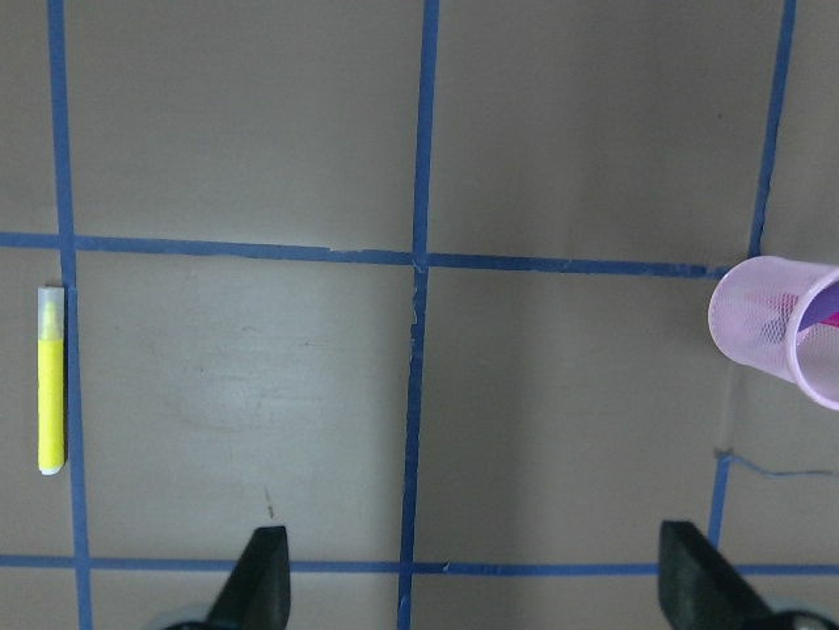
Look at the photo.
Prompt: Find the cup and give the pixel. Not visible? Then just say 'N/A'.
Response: (772, 323)

